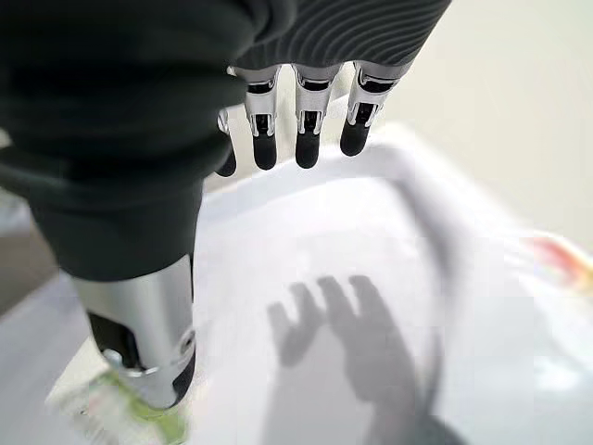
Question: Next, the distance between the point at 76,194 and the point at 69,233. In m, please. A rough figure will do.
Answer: 0.01m

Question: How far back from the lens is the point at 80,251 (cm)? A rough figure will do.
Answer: 5cm

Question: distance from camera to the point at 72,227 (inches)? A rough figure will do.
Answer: 2in

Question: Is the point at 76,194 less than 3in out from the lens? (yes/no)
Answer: Yes

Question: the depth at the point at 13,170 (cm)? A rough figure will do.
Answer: 5cm

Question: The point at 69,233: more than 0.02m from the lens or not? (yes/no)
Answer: Yes

